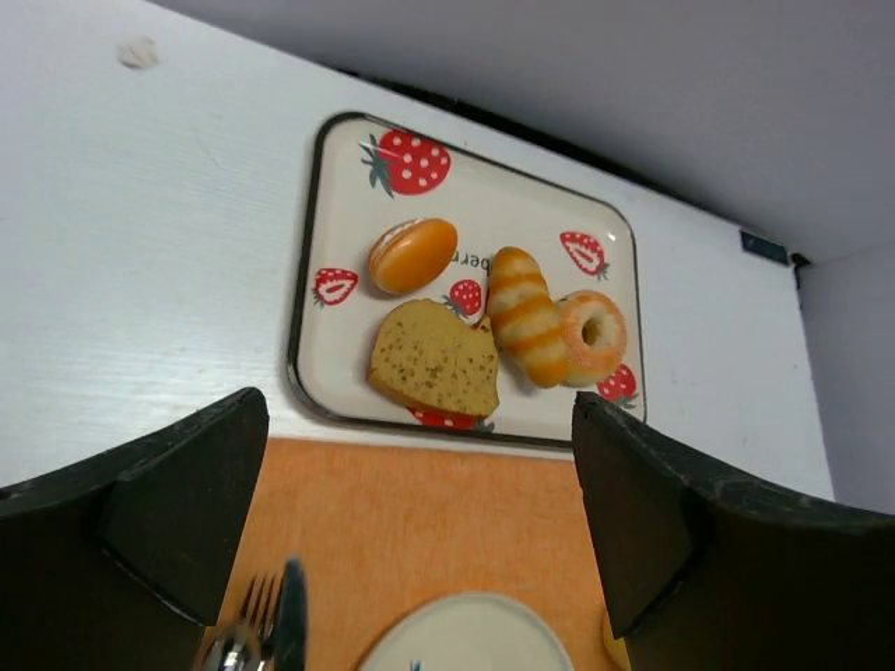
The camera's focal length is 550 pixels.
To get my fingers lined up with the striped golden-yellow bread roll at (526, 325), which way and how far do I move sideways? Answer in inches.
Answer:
right: 3.1
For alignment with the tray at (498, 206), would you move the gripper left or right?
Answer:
right
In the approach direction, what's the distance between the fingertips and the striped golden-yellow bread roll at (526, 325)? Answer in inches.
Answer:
8.8
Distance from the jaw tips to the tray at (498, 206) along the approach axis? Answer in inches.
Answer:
14.2
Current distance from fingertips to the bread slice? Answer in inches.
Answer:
11.2
